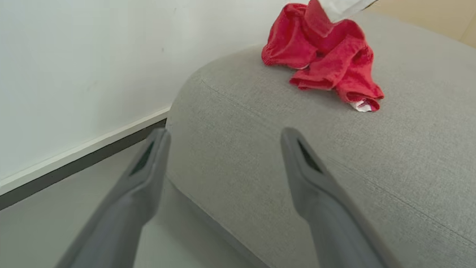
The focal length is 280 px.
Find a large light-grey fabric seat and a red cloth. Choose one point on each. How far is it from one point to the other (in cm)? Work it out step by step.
Large light-grey fabric seat: pixel (423, 158), depth ~ 34.1 cm
Red cloth: pixel (317, 47), depth ~ 45.3 cm
Offset across the image ~ 19.2 cm
Depth offset = 45.3 - 34.1 = 11.2 cm
Distance = sqrt(offset across the image**2 + depth offset**2) = sqrt(19.2**2 + 11.2**2) = 22.2 cm
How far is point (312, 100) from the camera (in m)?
0.407
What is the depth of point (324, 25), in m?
0.437
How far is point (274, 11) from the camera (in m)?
1.019
